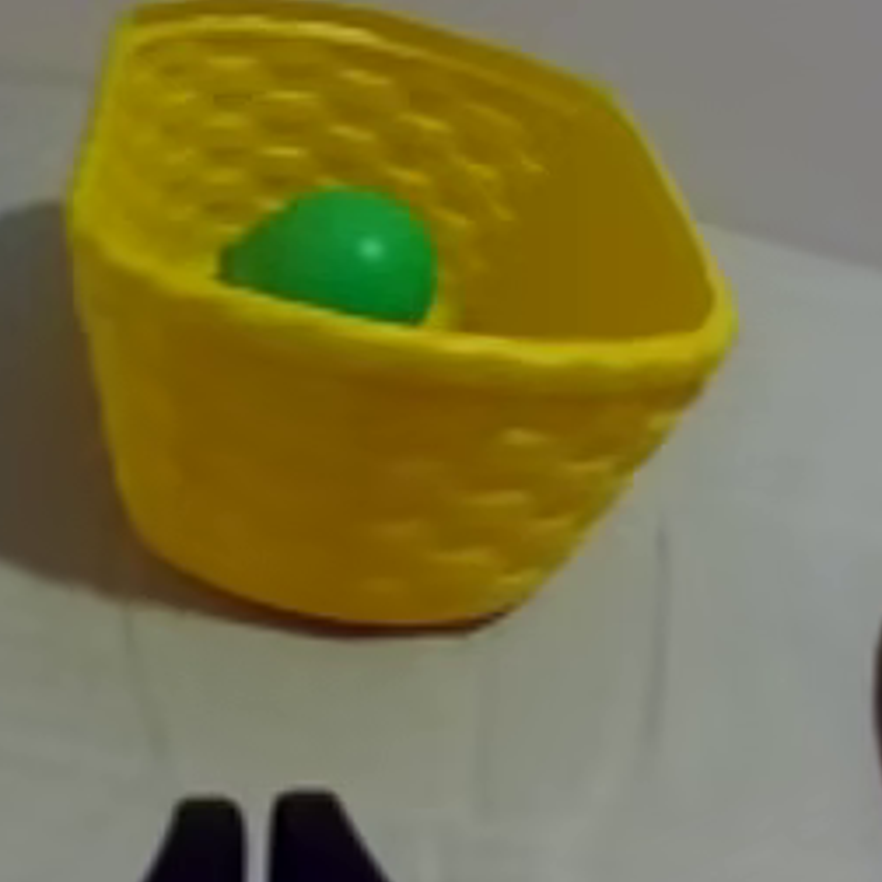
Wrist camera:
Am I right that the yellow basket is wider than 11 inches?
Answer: No
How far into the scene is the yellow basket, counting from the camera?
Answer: ~13.6 inches
